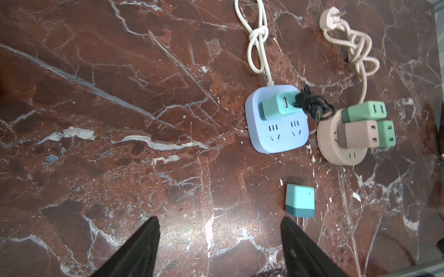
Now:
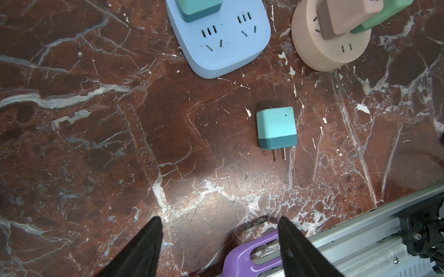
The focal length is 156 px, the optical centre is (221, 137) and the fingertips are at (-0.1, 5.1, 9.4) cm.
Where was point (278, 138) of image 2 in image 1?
[302, 209]
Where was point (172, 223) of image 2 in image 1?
[212, 260]
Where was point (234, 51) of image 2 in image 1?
[285, 143]
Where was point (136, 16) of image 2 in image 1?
[224, 101]
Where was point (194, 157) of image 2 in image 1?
[239, 208]
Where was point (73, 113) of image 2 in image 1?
[168, 156]
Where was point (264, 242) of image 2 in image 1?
out of view
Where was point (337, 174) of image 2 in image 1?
[335, 245]
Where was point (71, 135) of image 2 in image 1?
[161, 172]
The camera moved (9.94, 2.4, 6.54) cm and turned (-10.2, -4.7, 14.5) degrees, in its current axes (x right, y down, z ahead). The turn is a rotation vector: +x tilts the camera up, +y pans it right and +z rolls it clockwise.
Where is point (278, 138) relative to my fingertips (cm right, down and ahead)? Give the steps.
In image 1: (302, 209)
Lens distortion: small
With the camera's turn undone = (302, 209) rotated by (10.2, 4.7, -14.5) degrees = (326, 157)
Shift in x = 326 - 278 = 48 px
Pixels from centre = 326 - 221 = 105 px
Depth = (focal length * move right - pixels from centre * move ahead) / shift = (156 * 9.94 - 105 * 6.54) / 48 = (1550.64 - 686.7) / 48 = 863.94 / 48 = 18.0 cm
Right of the camera = (x - centre x) * depth / focal length = (278 - 221) * 18.0 / 156 = 6.6 cm
Down from the camera = (y - centre y) * depth / focal length = (138 - 137) * 18.0 / 156 = 0.1 cm
Offset = (right, down, depth) - fingertips = (6.6, 0.1, 18.0) - (-0.1, 5.1, 9.4) = (6.7, -5.0, 8.6) cm
Between the fingers? no
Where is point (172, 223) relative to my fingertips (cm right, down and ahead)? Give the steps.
In image 1: (212, 260)
Lens distortion: small
With the camera's turn undone = (212, 260) rotated by (10.2, 4.7, -14.5) degrees = (250, 218)
Shift in x = 250 - 172 = 78 px
Pixels from centre = 250 - 221 = 29 px
Depth = (focal length * move right - pixels from centre * move ahead) / shift = (156 * 9.94 - 29 * 6.54) / 78 = (1550.64 - 189.66) / 78 = 1360.98 / 78 = 17.4 cm
Right of the camera: about -5.4 cm
Down from the camera: about 9.0 cm
Offset = (right, down, depth) - fingertips = (-5.4, 9.0, 17.4) - (-0.1, 5.1, 9.4) = (-5.3, 3.9, 8.0) cm
Between the fingers? no
